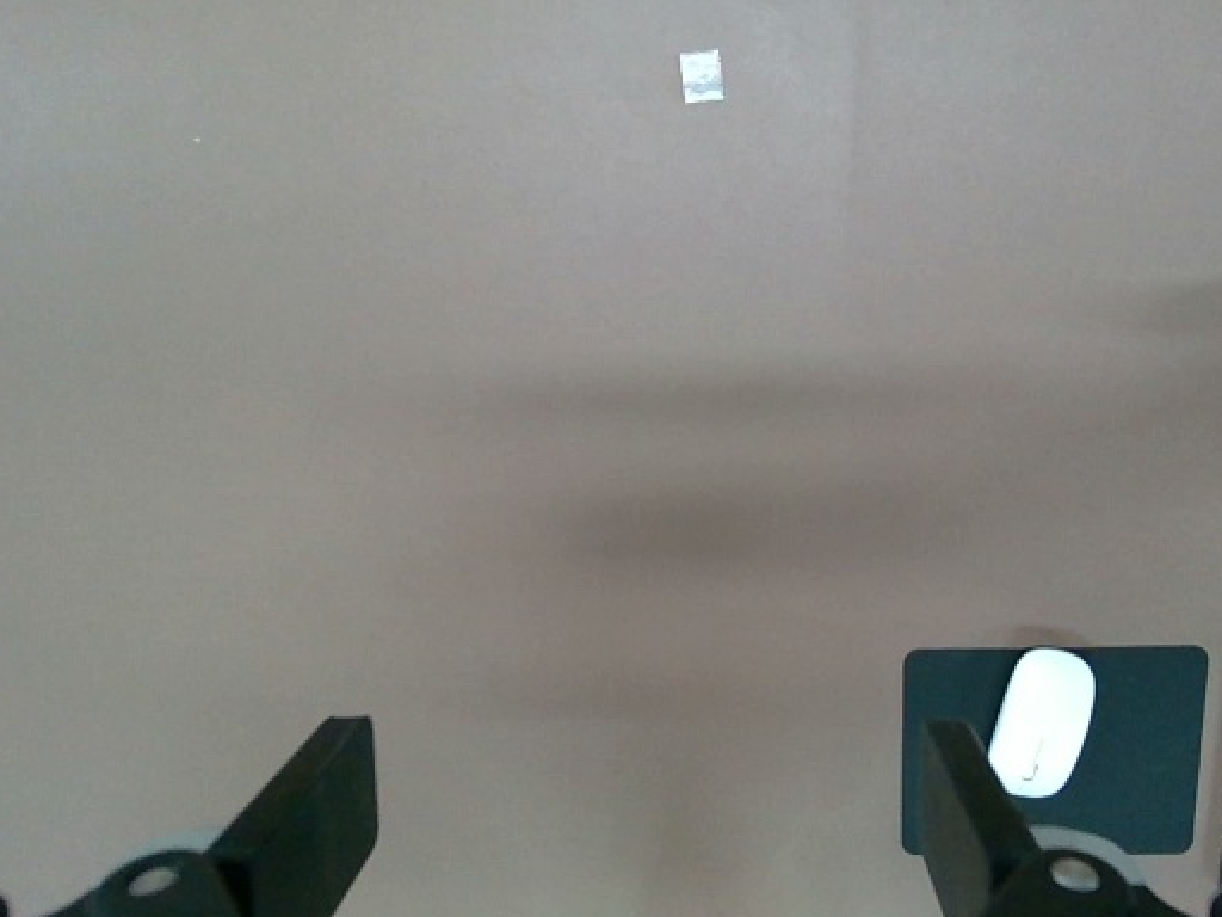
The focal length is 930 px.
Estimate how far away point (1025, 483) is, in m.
0.61
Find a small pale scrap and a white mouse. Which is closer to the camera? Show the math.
Small pale scrap: pixel (695, 68), depth ≈ 56.2 cm
White mouse: pixel (1046, 708), depth ≈ 62.6 cm
Comparison: 56.2 < 62.6
Closer to the camera: small pale scrap
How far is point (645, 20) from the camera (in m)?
0.56
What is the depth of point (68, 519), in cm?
64.6
